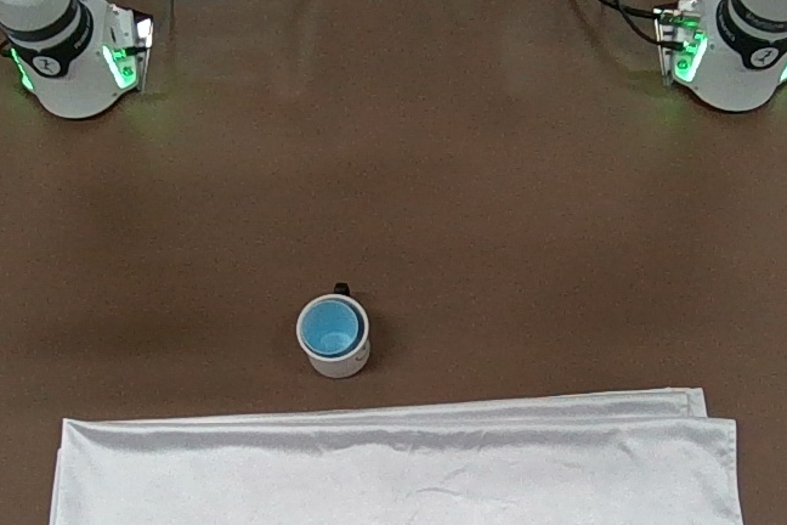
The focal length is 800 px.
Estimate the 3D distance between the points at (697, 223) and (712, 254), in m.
0.054
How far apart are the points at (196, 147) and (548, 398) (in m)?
0.674
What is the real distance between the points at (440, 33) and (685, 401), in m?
0.708
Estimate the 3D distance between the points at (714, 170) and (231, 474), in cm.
84.6
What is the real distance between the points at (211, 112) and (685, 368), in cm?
82.7
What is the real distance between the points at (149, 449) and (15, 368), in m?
0.245
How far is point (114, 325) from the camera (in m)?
1.163
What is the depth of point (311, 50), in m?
1.301
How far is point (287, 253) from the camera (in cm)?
119.0
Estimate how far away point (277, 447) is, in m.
1.075
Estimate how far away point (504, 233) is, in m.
1.193
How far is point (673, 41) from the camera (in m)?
1.288
